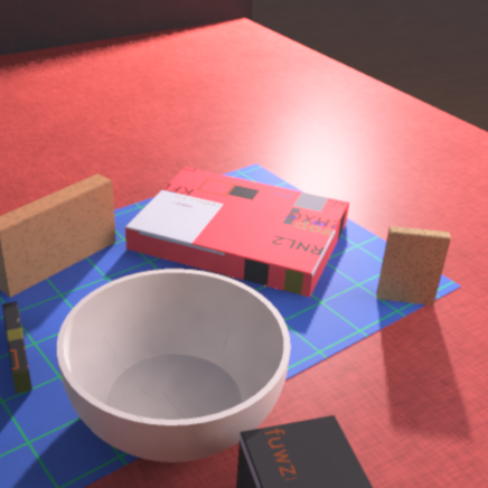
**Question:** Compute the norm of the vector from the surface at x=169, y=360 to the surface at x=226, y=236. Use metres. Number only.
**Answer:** 0.118

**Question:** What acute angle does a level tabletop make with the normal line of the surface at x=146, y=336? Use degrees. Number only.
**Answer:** 38

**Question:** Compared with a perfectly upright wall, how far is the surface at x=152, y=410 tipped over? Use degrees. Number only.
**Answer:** 90

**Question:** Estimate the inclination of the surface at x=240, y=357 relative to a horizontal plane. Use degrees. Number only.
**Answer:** 51

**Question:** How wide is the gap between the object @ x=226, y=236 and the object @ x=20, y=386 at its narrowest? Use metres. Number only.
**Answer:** 0.100

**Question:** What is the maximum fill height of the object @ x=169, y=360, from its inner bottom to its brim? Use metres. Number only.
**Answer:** 0.045

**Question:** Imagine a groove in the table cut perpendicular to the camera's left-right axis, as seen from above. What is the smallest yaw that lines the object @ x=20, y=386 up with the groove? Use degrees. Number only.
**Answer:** 23

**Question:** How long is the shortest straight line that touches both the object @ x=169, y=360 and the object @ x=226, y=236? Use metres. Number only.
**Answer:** 0.070

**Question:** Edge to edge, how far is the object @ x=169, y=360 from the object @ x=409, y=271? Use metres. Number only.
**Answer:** 0.105

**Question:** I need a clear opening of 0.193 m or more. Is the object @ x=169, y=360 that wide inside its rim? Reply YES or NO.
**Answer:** NO

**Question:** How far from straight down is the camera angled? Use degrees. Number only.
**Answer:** 57

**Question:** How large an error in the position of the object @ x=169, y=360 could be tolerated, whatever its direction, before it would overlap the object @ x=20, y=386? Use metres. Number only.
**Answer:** 0.028

